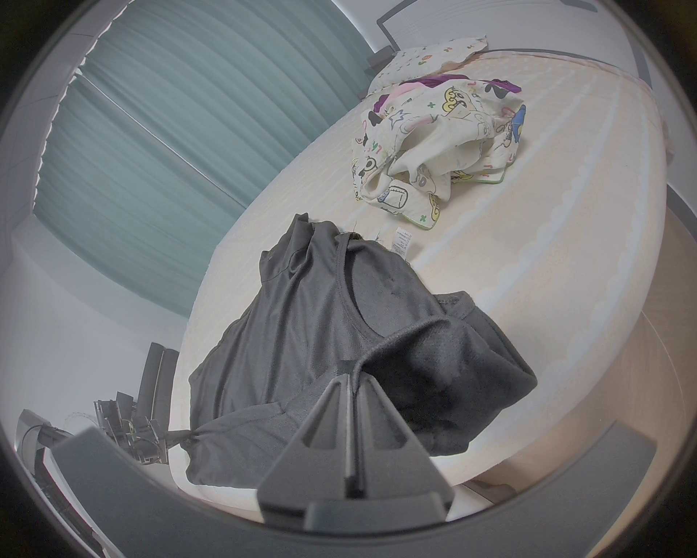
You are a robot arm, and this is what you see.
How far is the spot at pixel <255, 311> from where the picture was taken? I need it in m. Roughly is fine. 0.31
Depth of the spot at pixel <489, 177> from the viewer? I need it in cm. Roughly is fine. 17
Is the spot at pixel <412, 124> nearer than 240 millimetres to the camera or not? Yep
